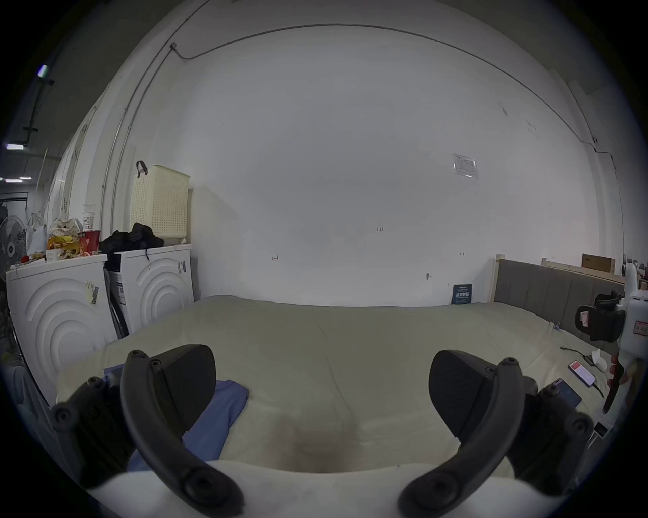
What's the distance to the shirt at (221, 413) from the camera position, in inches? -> 11.5 in
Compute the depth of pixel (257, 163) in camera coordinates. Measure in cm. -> 111.7 cm
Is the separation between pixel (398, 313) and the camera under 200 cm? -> Yes
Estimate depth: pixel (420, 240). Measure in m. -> 1.101 m
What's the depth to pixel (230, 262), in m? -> 1.199 m
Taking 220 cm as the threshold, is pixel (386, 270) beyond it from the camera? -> No
